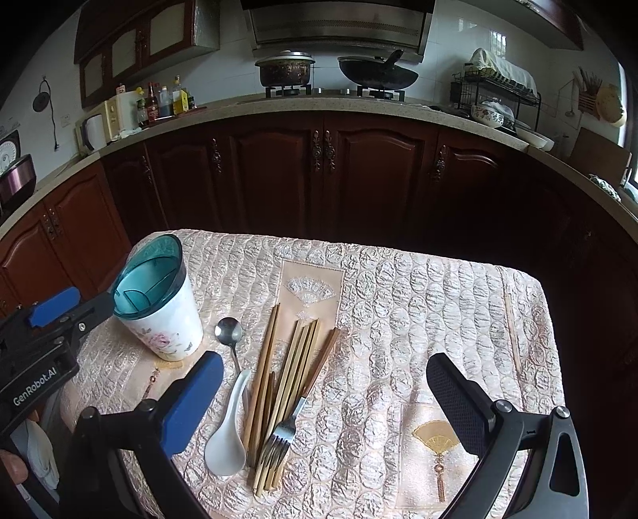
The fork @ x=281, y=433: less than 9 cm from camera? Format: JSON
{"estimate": false}
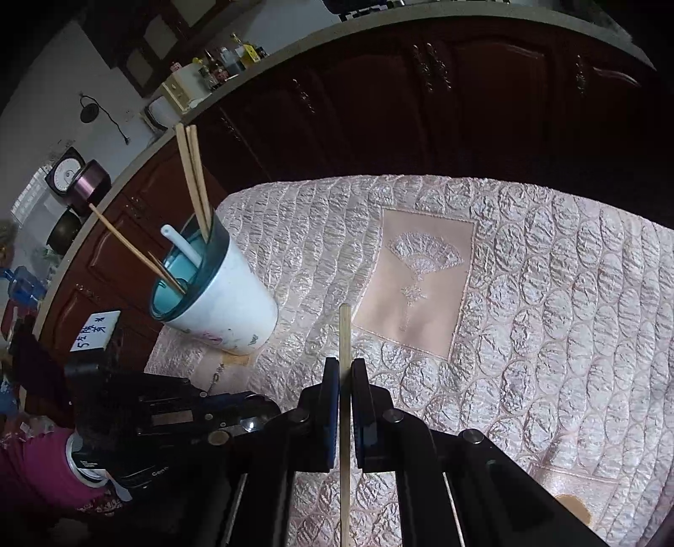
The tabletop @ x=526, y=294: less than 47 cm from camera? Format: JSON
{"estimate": true}
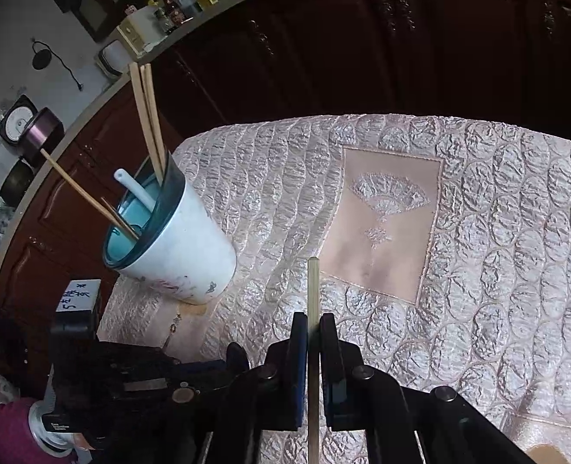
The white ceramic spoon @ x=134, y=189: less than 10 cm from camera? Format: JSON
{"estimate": false}
